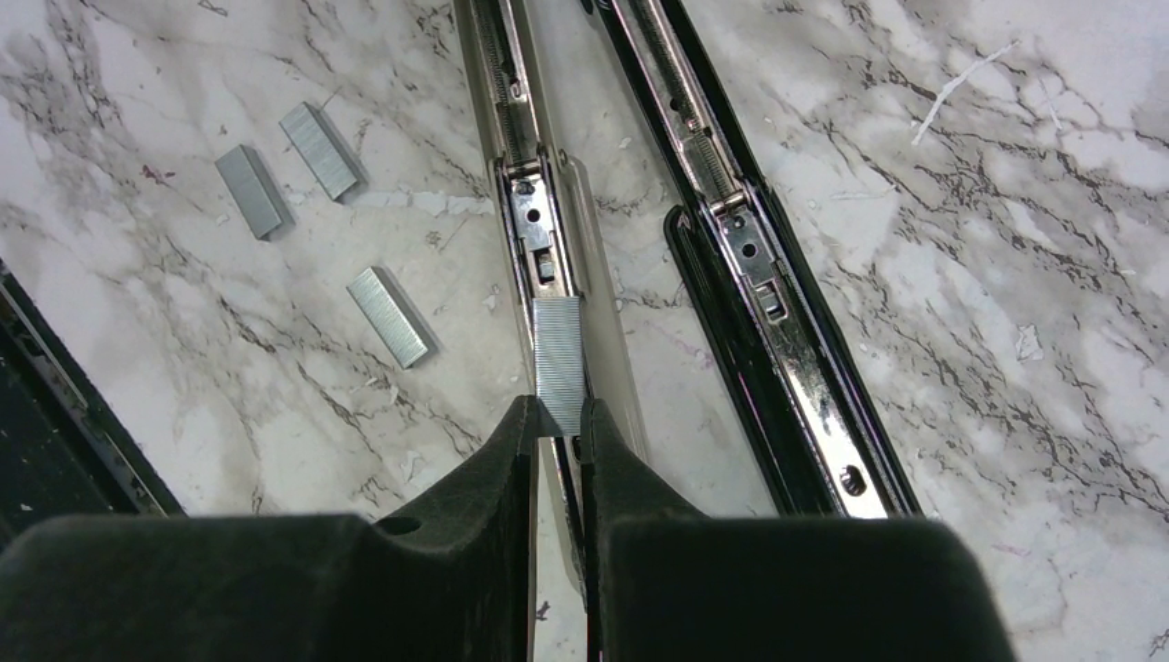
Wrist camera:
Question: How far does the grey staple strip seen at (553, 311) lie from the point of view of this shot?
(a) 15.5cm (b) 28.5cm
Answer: (a)

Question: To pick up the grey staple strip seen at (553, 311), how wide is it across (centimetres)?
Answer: 1.2cm.

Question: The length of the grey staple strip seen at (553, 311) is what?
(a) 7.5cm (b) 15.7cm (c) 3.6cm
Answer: (c)

